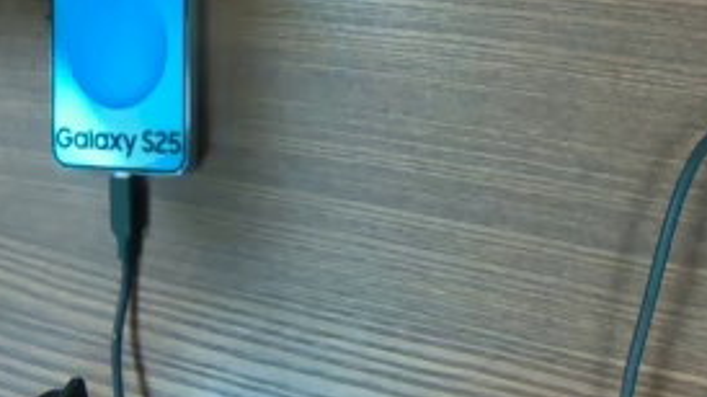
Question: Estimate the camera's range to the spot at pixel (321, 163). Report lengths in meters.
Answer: 0.313 m.

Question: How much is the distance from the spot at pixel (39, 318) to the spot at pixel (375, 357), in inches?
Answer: 6.2 in.

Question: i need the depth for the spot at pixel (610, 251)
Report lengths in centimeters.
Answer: 27.5 cm.

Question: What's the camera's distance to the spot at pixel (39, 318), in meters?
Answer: 0.377 m.

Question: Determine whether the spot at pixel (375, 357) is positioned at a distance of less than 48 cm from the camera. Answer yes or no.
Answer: Yes.

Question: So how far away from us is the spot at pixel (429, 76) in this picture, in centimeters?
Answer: 29.3 cm.

